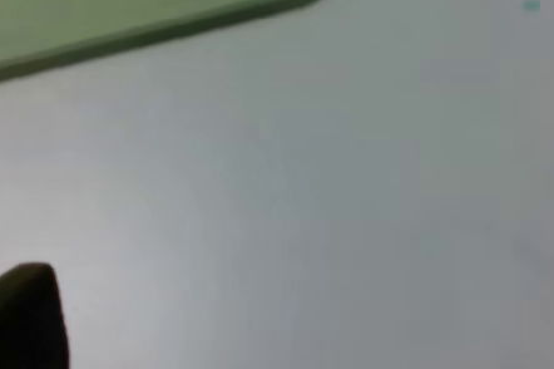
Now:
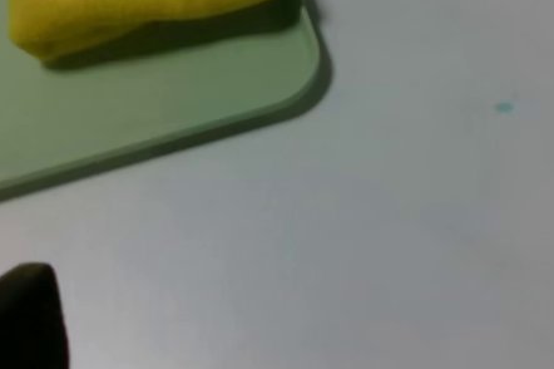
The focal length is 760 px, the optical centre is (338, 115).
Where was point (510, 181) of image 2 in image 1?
[533, 87]
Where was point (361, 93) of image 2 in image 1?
out of view
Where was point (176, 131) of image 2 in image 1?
[170, 16]
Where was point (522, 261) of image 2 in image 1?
[539, 174]
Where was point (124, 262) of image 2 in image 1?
[117, 158]
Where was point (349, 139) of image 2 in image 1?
[360, 34]
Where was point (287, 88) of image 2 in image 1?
out of view
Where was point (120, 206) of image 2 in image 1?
[111, 96]
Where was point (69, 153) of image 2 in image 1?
[54, 35]
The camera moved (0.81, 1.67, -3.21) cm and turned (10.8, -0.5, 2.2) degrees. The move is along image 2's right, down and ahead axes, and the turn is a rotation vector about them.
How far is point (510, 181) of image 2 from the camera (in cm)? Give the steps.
Match in image 1: (533, 87)
Lens distortion: small
With the camera's turn undone = (533, 87) rotated by (-10.8, 0.5, -2.2) degrees = (544, 223)
Disparity in y = 223 - 181 = 42 px
Pixels from centre = 223 - 115 = 108 px
Depth = (focal length × move down - pixels from centre × move ahead) / disparity = (760 × 1.67 - 108 × (-3.21)) / 42 = (1269.2 - (-346.68)) / 42 = 1615.88 / 42 = 38.5 cm
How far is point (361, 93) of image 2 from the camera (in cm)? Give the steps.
Match in image 1: out of view, so can't triangulate
Estimated depth ≈ 41.6 cm
